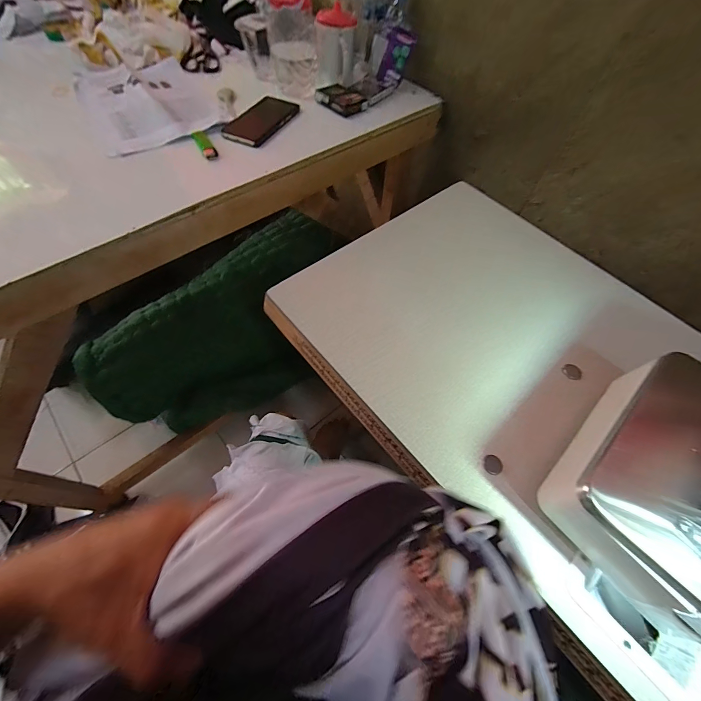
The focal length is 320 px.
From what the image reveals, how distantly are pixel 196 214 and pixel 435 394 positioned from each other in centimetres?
44.1

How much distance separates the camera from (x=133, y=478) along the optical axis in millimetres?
959

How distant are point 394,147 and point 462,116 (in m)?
0.167

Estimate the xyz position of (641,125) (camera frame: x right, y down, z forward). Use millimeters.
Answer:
(460, -355, 508)

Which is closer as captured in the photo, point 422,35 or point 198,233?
point 198,233

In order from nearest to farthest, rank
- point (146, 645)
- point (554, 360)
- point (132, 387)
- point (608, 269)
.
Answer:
point (146, 645) → point (554, 360) → point (608, 269) → point (132, 387)

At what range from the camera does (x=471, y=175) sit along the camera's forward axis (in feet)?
2.506

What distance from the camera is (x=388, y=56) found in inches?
26.35

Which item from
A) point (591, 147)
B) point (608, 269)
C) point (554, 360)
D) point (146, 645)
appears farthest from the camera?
point (608, 269)

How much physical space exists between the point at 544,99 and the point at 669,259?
1.181ft

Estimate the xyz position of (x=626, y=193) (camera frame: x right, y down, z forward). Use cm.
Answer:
(48.3, -27.5, 56.5)

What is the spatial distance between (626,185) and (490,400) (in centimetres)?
48.3

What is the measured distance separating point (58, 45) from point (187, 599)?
121.8 centimetres

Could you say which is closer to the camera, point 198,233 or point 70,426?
point 198,233

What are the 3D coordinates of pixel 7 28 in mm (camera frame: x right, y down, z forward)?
(-788, -739, 741)

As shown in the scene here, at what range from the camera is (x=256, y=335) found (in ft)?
3.314

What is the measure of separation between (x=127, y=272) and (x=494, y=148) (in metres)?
0.752

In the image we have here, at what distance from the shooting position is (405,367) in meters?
0.433

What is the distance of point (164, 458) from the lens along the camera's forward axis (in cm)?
101.2

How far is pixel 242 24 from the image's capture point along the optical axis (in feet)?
2.075

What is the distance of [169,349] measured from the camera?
3.081ft

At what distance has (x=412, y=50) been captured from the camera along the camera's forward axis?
677 millimetres

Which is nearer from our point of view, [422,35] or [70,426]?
[422,35]
